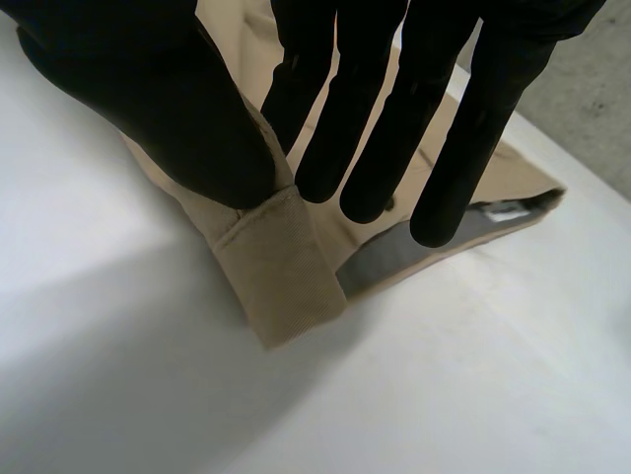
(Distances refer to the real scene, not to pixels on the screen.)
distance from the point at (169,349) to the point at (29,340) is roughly 4.9 cm
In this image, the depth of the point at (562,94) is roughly 60.4 cm.
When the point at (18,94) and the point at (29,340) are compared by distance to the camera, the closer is the point at (29,340).
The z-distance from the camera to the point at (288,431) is 15.1 cm.
